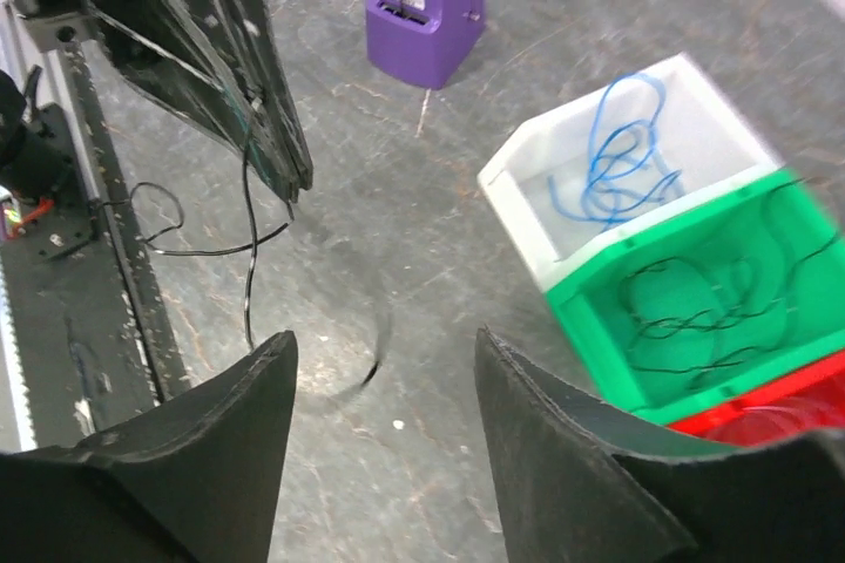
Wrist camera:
Input: The green plastic bin @ x=701, y=310 is the destination. Which way should the red plastic bin @ x=832, y=395 be pushed: left or right?
Output: left
Input: In the direction the gripper is pointing, would moving 60 centimetres leave the fingertips short of the white plastic bin @ x=711, y=147?
Output: no
Input: Tell me: right or left, which direction moves the gripper away from the white plastic bin @ x=711, y=147?
Output: left
Input: If the gripper travels 4 centimetres the way it's pointing, do its fingertips pass the point level with the red plastic bin @ x=832, y=395?
Output: no
Input: Would the fingertips overshoot the green plastic bin @ x=701, y=310 if the gripper advanced 20 centimetres?
Output: yes
